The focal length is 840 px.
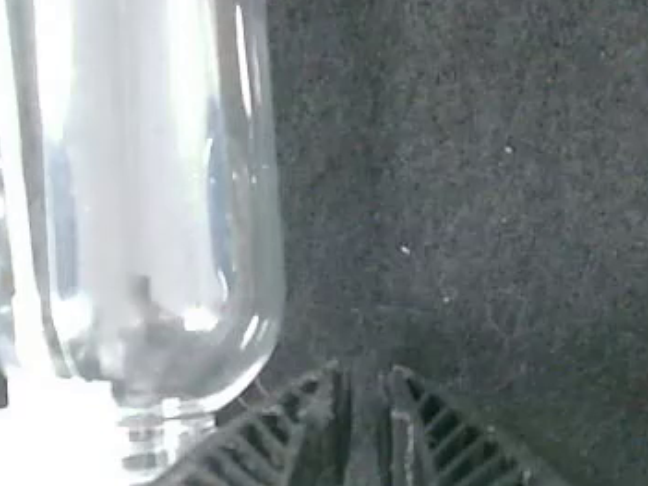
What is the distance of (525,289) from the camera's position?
150 millimetres

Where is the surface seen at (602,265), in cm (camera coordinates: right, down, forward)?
(5.0, 0.4, 14.7)

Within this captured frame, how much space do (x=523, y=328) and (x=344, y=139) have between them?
0.048 metres

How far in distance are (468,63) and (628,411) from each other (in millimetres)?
70

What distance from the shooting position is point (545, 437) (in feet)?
0.488

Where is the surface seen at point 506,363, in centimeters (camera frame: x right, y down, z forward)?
(3.3, 2.2, 15.1)

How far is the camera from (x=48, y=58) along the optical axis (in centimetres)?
12.4

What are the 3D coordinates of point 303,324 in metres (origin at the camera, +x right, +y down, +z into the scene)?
(-0.004, 0.015, 0.159)

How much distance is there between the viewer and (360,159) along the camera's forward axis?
157 mm

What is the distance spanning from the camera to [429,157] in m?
0.155

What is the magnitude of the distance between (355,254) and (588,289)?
0.142 ft

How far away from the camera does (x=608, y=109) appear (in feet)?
0.486

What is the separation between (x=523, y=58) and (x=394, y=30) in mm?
25

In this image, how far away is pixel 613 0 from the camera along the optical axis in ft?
0.488

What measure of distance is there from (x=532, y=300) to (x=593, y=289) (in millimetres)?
11

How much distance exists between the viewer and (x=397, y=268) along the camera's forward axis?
0.509 ft

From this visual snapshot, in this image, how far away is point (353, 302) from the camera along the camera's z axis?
6.18 inches

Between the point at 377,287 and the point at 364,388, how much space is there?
0.019 meters
